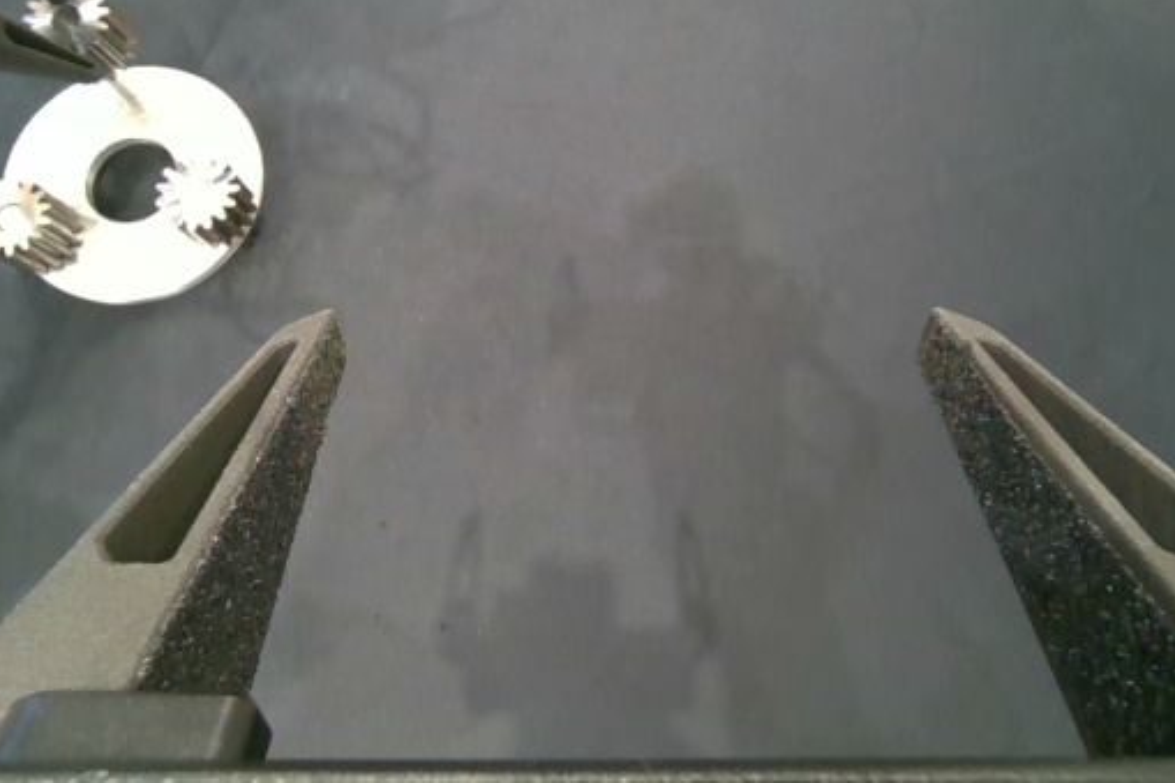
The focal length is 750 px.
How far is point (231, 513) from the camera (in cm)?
8.4
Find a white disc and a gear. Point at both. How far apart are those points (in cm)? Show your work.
White disc: at (144, 262), depth ~ 39.9 cm
Gear: at (206, 197), depth ~ 37.9 cm
Difference in the image plane ~ 5.3 cm
Depth difference = 39.9 - 37.9 = 2.0 cm
Total distance = sqrt(difference in the image plane**2 + depth difference**2) = sqrt(5.3**2 + 2.0**2) = 5.7 cm
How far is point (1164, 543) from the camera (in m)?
0.08
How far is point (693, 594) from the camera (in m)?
0.37
